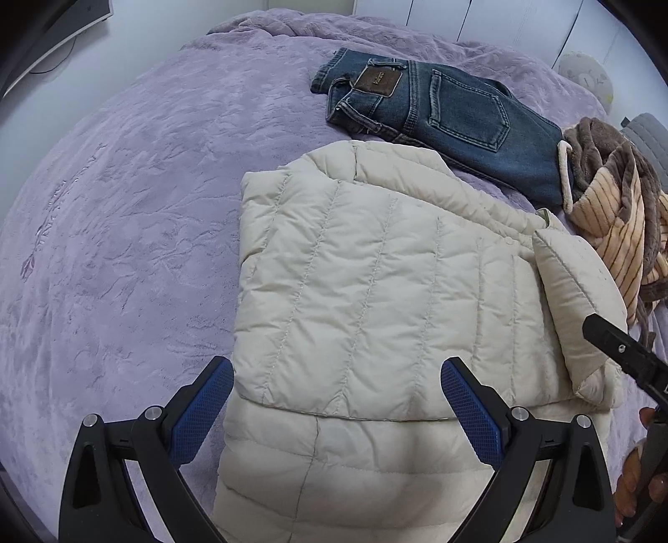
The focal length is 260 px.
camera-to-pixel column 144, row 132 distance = 9.9 in
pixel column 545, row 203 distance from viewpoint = 11.0 in
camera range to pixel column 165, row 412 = 2.5 in
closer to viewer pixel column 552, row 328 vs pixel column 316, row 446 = pixel column 316, row 446
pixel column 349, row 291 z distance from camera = 6.1 in
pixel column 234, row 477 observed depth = 4.5 in
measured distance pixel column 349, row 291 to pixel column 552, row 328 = 8.0 in
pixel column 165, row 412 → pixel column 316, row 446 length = 3.7 in
